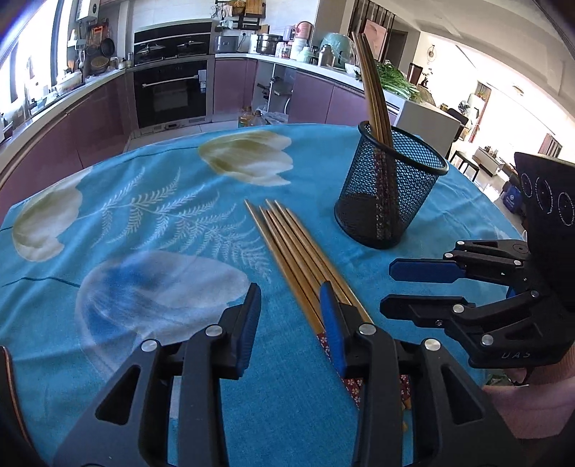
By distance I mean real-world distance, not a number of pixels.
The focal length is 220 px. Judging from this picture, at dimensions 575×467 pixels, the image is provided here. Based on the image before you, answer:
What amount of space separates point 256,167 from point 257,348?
0.205 metres

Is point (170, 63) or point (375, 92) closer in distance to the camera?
point (375, 92)

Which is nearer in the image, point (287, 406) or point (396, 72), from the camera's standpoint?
point (287, 406)

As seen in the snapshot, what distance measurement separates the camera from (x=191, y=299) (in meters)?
0.140

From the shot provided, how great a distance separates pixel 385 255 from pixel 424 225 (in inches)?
3.65

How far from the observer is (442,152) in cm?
94.8

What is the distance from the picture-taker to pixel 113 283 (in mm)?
129

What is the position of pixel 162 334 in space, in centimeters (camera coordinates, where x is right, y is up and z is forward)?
(-8.4, -6.8, 11.7)

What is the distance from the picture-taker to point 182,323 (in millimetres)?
126

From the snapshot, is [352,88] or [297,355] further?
[352,88]

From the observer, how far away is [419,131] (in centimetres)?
73.5

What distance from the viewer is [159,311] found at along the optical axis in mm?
128

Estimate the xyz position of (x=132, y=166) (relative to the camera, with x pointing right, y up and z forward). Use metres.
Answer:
(-0.191, 0.079, 0.210)

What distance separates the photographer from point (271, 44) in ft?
4.788

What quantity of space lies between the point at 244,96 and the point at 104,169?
90.93 inches

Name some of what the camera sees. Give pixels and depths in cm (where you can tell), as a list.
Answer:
- blue flowered tablecloth [143,216]: 17.9 cm
- oven [169,93]: 162.4 cm
- black mesh cup [388,201]

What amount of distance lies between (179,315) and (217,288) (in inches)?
1.37

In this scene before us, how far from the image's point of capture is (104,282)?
0.127m
